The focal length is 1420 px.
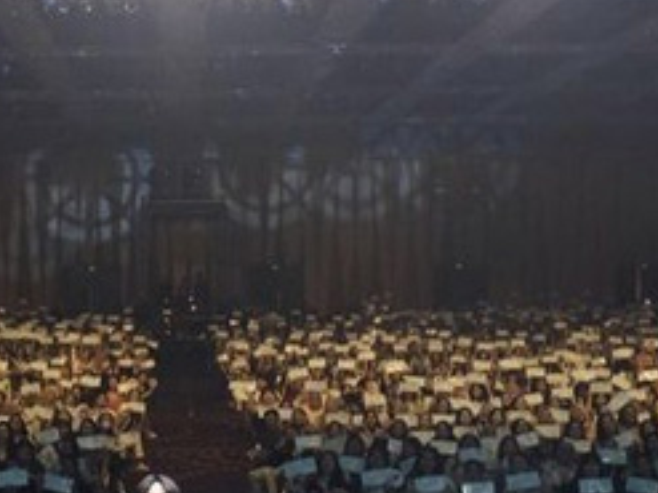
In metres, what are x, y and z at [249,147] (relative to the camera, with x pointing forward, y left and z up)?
(39.95, 2.25, 2.77)

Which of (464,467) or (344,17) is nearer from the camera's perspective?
(464,467)

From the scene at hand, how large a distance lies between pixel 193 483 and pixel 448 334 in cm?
1091

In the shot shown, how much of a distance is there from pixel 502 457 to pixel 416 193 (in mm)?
25889

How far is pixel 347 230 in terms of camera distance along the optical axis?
40262 mm

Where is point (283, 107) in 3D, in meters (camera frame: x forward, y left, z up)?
(34.53, 1.11, 3.35)

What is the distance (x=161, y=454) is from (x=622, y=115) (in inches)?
811

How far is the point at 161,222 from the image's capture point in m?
39.6

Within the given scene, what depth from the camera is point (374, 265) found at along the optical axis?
132ft

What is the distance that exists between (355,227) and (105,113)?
28.8 ft

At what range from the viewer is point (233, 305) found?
128ft

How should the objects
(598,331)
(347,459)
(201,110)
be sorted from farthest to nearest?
(201,110)
(598,331)
(347,459)

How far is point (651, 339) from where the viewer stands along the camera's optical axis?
25.5 m

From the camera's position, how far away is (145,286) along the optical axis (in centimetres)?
3944

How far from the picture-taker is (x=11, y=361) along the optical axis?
22.8 meters

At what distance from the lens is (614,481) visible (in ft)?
43.9

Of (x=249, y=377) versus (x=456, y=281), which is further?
(x=456, y=281)

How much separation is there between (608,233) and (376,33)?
18.0 m

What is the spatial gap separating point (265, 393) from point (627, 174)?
23.0 meters

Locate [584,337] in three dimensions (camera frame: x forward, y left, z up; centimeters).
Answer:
(2584, -450, -162)

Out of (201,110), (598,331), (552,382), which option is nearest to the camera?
(552,382)

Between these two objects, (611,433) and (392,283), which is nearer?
(611,433)

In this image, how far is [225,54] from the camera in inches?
1025
